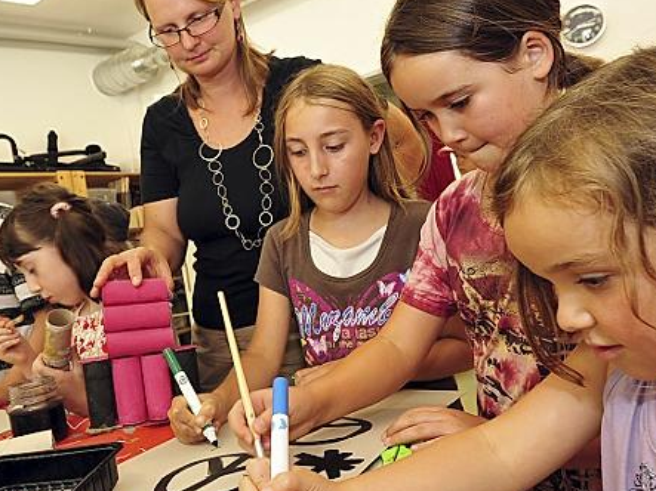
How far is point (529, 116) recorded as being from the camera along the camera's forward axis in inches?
36.5

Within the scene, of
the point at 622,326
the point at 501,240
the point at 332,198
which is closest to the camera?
the point at 622,326

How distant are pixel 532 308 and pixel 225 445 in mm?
511

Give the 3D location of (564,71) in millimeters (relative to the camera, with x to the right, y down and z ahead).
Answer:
(355, -262, 971)

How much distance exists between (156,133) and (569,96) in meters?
1.26

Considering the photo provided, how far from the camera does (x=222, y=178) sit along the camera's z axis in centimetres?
161

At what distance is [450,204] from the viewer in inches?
44.1

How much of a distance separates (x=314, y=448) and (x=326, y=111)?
72 cm

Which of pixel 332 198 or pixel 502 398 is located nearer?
pixel 502 398

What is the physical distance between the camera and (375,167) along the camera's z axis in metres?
1.44

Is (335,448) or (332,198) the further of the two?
(332,198)

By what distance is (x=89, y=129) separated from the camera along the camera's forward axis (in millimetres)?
5296

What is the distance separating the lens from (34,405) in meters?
1.12

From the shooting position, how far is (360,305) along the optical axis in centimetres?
132

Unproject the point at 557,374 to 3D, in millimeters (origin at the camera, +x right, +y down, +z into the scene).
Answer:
(300, 171, 840)

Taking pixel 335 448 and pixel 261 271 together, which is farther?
pixel 261 271

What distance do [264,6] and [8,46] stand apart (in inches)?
80.1

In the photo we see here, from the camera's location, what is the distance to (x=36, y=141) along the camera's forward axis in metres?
4.91

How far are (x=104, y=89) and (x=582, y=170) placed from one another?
5.32 metres

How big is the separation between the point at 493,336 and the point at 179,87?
3.66 feet

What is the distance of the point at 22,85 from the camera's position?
15.9 ft

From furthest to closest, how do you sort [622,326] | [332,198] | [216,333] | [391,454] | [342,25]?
[342,25] > [216,333] > [332,198] > [391,454] > [622,326]

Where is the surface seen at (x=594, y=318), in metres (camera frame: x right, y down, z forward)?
(0.26, 0.07, 0.62)
